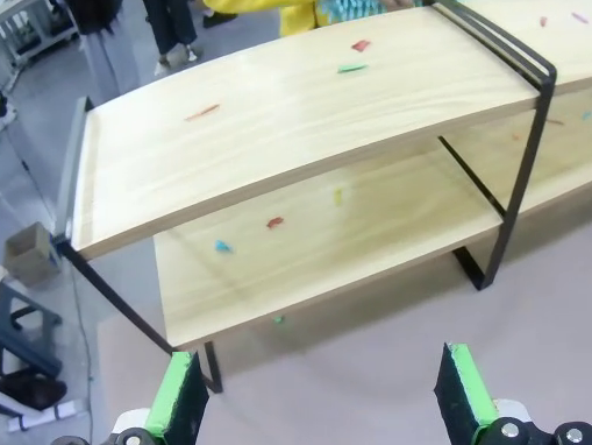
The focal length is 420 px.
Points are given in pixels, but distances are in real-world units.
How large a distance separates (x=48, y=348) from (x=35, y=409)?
0.900ft

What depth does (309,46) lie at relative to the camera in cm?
39.8

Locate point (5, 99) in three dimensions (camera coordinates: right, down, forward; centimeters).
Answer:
(-265.4, -115.2, 309.9)

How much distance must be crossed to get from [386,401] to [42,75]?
15.027 feet

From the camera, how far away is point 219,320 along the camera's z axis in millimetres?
432

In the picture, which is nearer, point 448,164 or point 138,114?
point 138,114

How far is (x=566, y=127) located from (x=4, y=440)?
2.22m

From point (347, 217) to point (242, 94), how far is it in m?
0.20

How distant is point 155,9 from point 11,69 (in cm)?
258.5

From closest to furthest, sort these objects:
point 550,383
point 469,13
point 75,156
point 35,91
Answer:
point 75,156
point 469,13
point 550,383
point 35,91

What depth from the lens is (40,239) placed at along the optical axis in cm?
178.5

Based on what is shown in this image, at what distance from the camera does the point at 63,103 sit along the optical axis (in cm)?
310.8

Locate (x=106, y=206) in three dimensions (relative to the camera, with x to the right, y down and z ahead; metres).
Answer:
(-0.148, -0.014, 0.307)

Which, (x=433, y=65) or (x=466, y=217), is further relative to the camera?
(x=466, y=217)

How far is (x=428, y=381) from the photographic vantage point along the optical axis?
0.50m

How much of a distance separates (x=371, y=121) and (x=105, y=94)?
2732 millimetres

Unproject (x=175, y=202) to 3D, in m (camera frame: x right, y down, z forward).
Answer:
(-0.087, -0.015, 0.294)

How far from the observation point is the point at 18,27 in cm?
394.5

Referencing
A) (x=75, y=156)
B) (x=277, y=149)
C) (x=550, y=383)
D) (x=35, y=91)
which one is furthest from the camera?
(x=35, y=91)

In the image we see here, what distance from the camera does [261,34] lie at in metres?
3.13

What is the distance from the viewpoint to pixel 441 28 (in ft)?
1.28

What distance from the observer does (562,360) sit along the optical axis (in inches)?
18.67

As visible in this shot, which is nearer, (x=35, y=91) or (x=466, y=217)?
(x=466, y=217)
